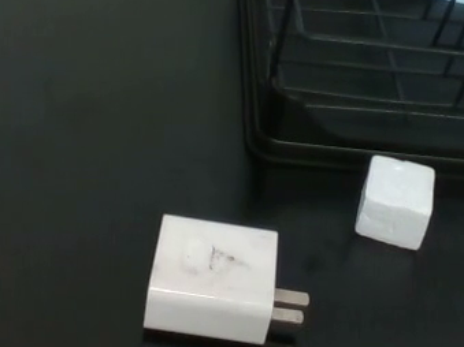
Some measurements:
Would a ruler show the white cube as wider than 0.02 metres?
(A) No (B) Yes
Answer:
B
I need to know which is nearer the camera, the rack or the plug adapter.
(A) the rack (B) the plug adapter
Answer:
B
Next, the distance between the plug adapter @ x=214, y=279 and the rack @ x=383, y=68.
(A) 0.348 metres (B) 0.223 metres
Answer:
B
